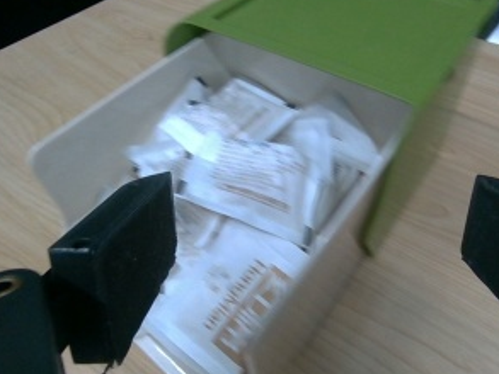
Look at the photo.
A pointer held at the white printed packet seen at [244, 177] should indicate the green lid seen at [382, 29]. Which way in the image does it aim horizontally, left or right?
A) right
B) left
A

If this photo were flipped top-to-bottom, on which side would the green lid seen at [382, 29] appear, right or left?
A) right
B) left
A

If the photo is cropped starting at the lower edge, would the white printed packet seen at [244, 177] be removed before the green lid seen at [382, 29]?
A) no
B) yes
B

